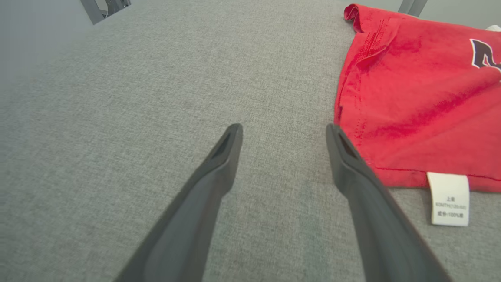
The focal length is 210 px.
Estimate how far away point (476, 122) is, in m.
0.160
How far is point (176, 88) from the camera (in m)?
0.179
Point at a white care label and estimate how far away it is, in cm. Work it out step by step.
Position in the image: (448, 184)
Edges: (448, 174), (448, 225)
Size in the image = 225 - 174 = 51 px
Physical size ~ 3.1 cm
Distance = focal length * physical size / size in the image = 210 * 3.1 / 51 = 12.8 cm
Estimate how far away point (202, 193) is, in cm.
7.0
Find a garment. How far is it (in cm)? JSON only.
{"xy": [446, 95], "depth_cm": 17.1}
